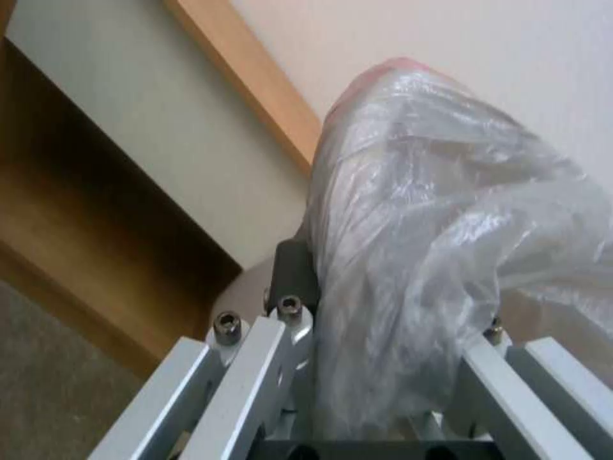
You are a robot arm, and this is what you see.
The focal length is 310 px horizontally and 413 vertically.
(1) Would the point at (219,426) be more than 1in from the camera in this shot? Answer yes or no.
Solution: Yes.
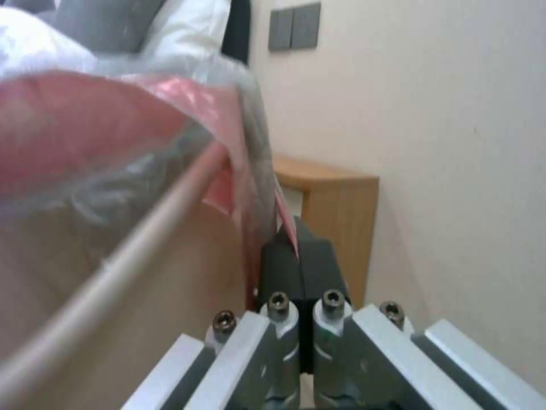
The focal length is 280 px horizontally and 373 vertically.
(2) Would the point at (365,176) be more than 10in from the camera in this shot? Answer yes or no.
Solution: Yes.
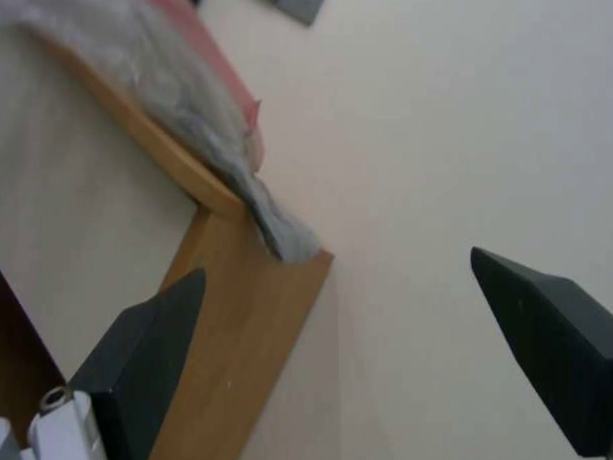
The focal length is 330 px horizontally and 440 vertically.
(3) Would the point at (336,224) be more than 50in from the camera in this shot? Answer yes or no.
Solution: No.
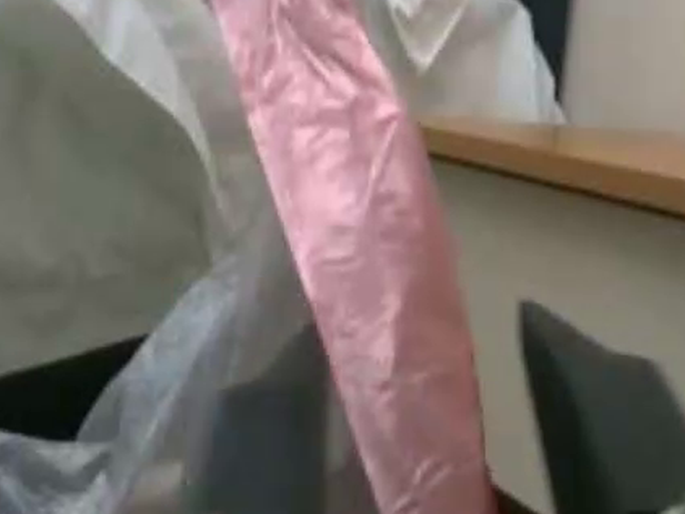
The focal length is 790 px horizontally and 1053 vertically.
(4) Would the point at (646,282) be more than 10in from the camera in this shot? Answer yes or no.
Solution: Yes.
